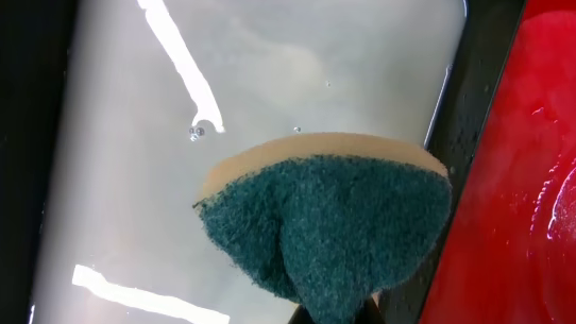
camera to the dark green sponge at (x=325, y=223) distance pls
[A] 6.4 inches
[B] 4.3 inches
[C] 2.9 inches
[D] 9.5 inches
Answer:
C
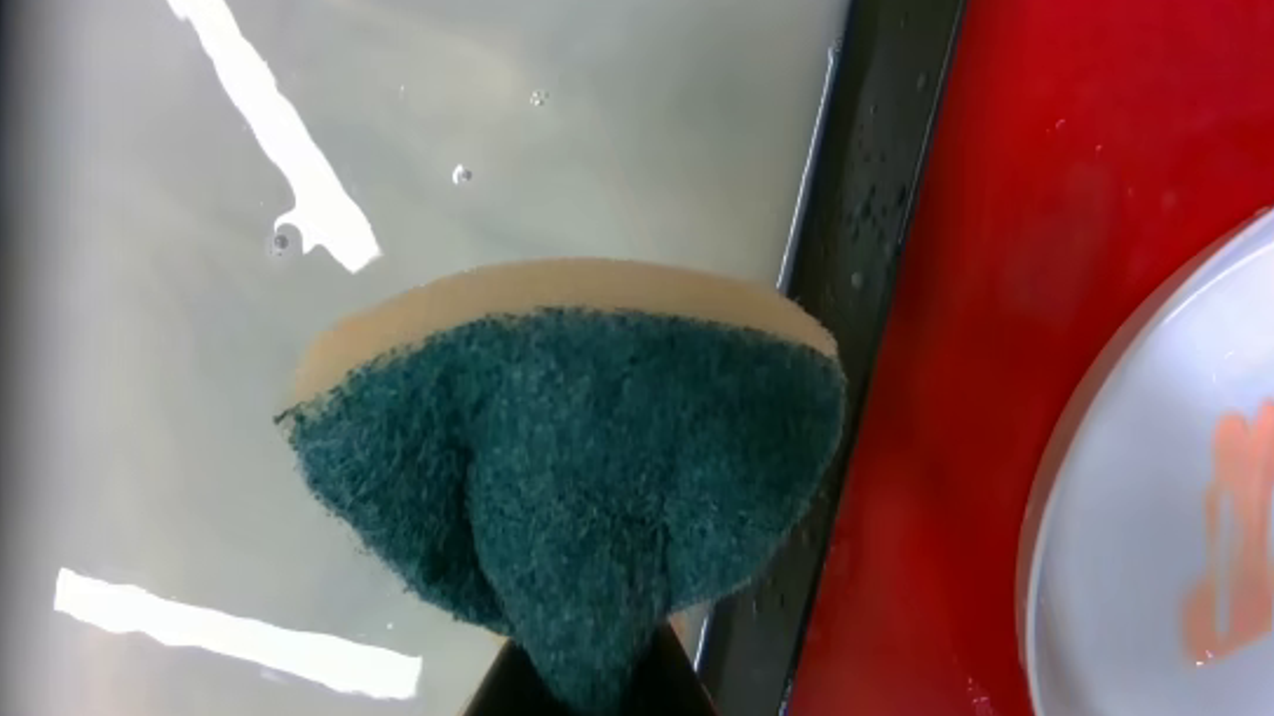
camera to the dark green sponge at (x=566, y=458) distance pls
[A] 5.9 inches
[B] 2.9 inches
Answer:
B
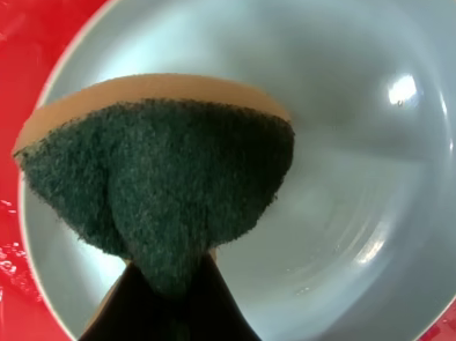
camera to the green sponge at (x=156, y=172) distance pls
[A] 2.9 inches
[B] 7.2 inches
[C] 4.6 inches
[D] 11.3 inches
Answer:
A
